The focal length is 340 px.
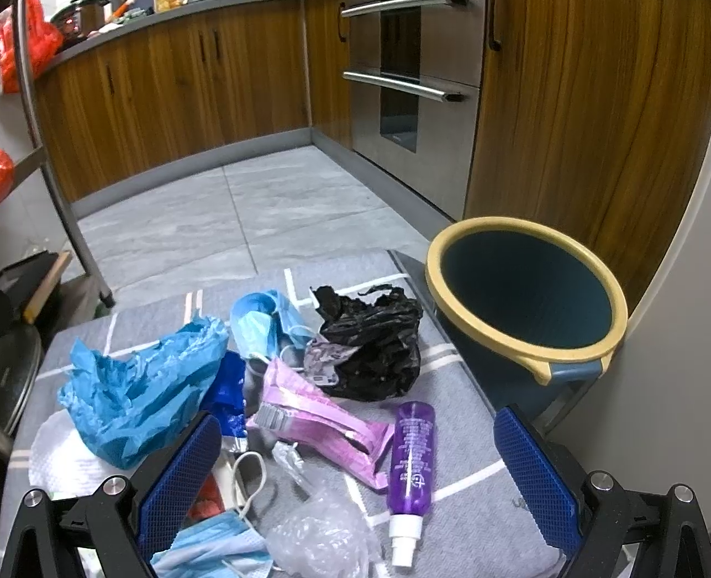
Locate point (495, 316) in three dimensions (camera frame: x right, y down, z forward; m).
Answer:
(0.233, 0.044, 0.531)

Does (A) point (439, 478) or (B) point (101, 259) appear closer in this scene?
(A) point (439, 478)

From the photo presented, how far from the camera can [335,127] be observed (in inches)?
47.42

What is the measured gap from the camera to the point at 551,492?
2.45 inches

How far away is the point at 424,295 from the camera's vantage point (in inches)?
15.00

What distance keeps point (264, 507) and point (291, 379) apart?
104mm

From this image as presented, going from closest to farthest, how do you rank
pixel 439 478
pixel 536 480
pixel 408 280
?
pixel 536 480, pixel 439 478, pixel 408 280

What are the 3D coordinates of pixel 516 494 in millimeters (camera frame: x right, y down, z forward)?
(124, 155, 204)

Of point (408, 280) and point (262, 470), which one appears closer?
point (262, 470)

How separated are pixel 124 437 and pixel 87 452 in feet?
0.258

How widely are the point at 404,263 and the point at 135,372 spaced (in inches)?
13.22

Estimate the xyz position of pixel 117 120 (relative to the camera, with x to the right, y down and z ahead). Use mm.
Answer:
(-982, -723, 1026)

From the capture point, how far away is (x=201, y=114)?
1.205 metres

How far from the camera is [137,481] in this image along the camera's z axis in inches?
2.39

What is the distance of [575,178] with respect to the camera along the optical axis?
404 mm

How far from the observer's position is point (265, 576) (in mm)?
162

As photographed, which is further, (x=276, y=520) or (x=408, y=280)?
(x=408, y=280)

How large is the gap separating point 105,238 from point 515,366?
1321 millimetres

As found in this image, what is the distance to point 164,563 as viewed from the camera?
0.140 m

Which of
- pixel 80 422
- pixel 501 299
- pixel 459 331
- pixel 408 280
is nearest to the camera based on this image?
pixel 80 422

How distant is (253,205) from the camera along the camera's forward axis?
1.074m

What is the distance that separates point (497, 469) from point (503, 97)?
0.550 metres

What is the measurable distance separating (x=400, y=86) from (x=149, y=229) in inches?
36.00
